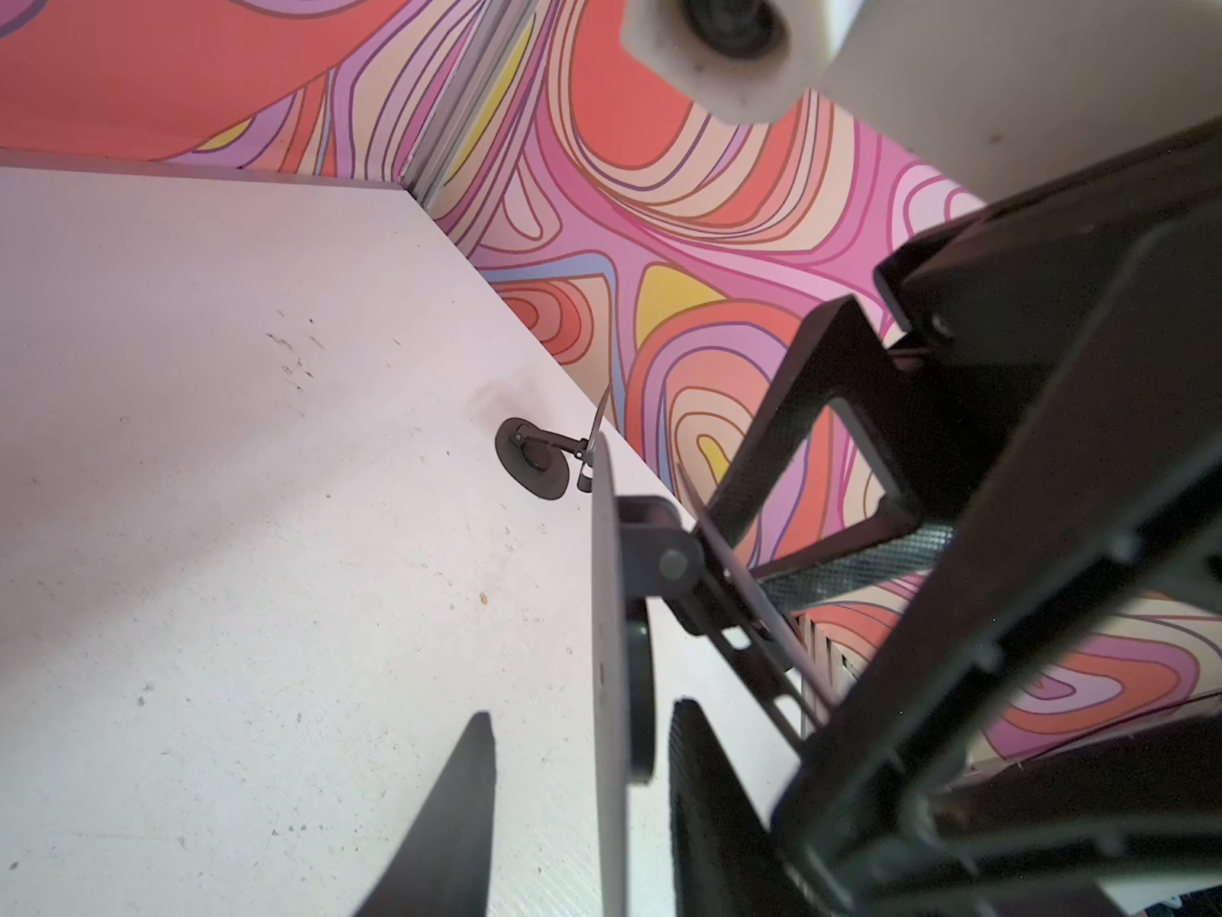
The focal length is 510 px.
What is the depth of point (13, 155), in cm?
32.7
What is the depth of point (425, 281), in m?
0.538
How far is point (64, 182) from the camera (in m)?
0.332
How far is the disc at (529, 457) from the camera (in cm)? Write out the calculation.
Actual span ≈ 8.3 cm
Endpoints: (498, 429), (566, 489)
Apparent span = sqrt((566 - 498)^2 + (489 - 429)^2) = 91 px
Distance from the camera = focal length * actual span / apparent span = 510 * 8.3 / 91 = 46.5 cm
